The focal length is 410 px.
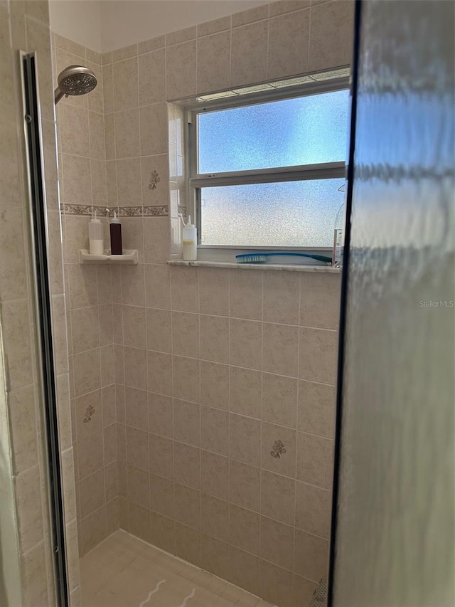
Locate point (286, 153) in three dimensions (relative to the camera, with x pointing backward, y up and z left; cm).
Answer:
(-158, 58, -23)

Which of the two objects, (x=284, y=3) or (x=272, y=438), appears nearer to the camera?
(x=284, y=3)

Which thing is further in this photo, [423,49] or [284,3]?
[284,3]

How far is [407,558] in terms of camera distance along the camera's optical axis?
0.31 m

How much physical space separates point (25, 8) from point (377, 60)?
785 mm

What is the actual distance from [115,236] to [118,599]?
5.01ft

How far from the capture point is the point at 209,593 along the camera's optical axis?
68.3 inches

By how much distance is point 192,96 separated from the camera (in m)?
1.60

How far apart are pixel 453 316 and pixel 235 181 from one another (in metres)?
1.53

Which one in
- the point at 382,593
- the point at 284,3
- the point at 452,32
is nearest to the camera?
the point at 452,32

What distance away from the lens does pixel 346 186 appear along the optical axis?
32 centimetres

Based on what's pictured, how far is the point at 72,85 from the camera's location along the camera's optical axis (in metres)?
1.28

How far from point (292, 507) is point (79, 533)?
101cm

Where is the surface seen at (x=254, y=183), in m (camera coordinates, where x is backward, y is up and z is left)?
(-1.67, 0.49, -0.11)

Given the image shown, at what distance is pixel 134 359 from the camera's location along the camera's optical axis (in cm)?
195

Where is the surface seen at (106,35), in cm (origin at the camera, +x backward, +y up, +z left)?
(-176, 115, 52)

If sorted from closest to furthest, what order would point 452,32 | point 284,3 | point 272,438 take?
point 452,32
point 284,3
point 272,438

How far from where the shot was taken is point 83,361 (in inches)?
73.1

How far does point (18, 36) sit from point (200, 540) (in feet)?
6.31

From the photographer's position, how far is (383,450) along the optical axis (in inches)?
12.7

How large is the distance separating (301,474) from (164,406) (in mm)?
675

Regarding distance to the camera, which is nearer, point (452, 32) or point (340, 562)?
point (452, 32)

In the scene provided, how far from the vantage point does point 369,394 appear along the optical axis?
33 centimetres
